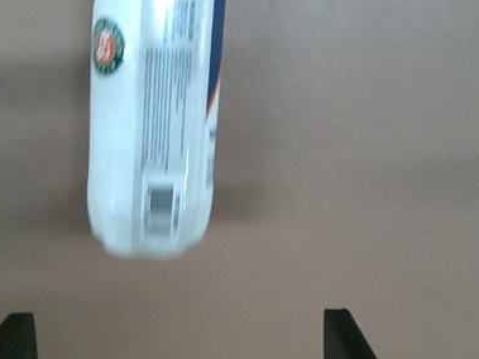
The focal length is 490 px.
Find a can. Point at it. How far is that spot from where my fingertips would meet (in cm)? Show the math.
Where the fingertips would meet: at (180, 319), depth: about 16.4 cm
Can: at (153, 51), depth: about 24.2 cm
Ahead = object depth - fingertip depth = 24.2 - 16.4 = 7.8 cm
Right of the fingertips: about -1.8 cm
Down from the fingertips: about -10.4 cm
Distance = sqrt(ahead^2 + right^2 + down^2) = sqrt(7.8^2 + (-1.8)^2 + (-10.4)^2) = 13.1 cm
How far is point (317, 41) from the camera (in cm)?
31.6
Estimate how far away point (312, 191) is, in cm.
34.1
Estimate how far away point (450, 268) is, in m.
0.355
